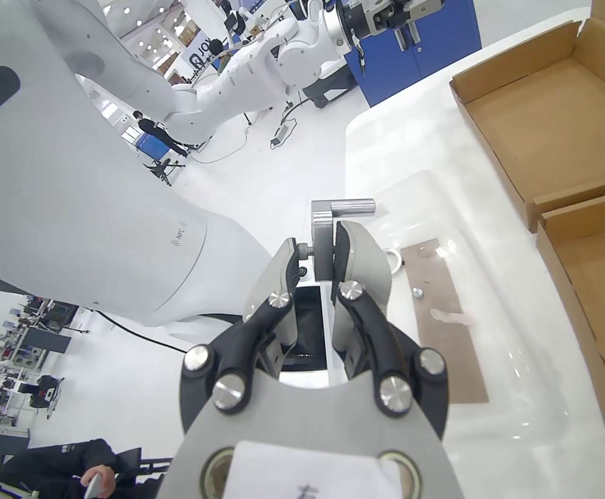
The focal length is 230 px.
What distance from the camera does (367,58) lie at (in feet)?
3.521

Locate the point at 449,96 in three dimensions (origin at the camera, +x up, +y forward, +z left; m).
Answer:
(0.311, 0.483, -0.297)

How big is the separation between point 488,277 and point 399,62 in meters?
1.242

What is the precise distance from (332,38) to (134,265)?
0.460 m

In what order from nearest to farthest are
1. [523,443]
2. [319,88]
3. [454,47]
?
[523,443] → [454,47] → [319,88]

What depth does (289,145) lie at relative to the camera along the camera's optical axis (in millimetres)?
2313

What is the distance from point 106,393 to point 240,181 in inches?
104.46

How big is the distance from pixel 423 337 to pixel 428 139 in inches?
14.79

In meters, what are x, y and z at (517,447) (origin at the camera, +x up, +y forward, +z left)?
(-0.208, 0.205, -0.204)

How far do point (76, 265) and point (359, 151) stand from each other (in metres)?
0.561

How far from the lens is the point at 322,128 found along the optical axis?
2140 mm

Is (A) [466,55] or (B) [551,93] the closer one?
(B) [551,93]

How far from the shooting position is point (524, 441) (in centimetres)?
20.4

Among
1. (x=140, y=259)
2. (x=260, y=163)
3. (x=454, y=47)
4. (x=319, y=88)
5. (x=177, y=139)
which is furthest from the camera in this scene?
(x=260, y=163)

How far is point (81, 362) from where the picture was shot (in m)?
2.868

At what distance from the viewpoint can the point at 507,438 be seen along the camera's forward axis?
21.3cm

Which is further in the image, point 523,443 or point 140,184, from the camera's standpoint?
point 140,184

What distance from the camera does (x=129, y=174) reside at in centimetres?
28.8

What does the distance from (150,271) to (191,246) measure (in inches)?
2.63

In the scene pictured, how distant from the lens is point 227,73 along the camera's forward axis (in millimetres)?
428

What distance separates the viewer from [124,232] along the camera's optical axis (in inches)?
10.75

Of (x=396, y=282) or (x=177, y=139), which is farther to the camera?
(x=177, y=139)

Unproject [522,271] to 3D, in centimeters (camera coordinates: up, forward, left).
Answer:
(-4.0, 27.5, -25.9)
